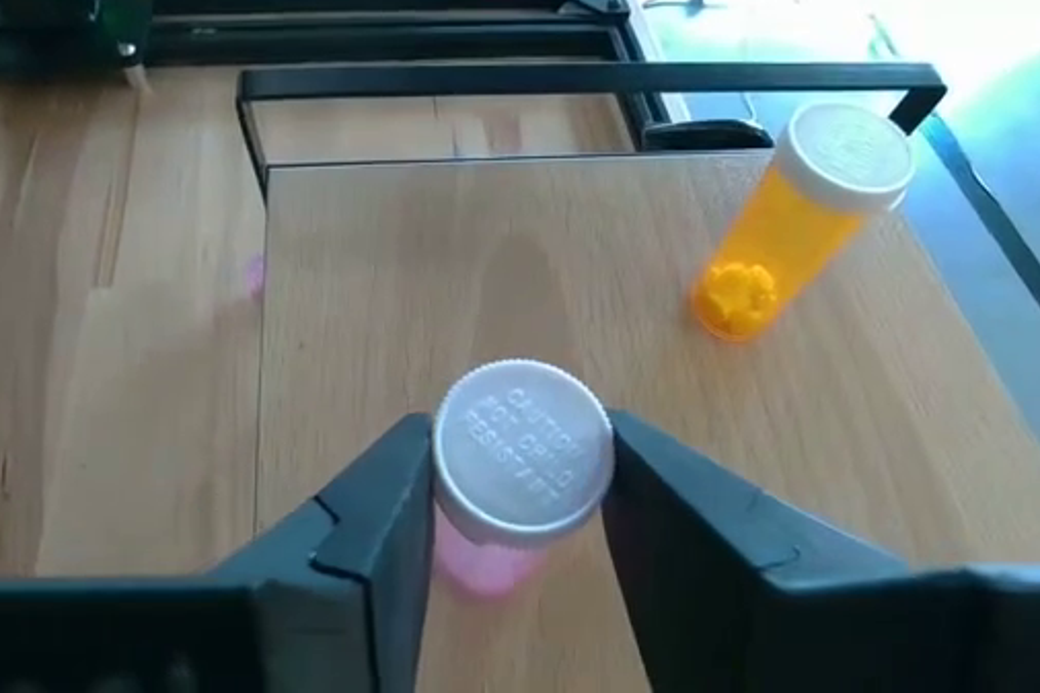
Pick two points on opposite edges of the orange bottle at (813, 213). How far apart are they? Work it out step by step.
Real size ~ 6.3 cm
Endpoints: (741, 340), (872, 111)
Apparent size = sqrt((872 - 741)**2 + (340 - 111)**2) = 264 px
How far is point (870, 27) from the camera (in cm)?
201.1
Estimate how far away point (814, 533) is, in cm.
6.7
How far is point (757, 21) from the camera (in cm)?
198.2
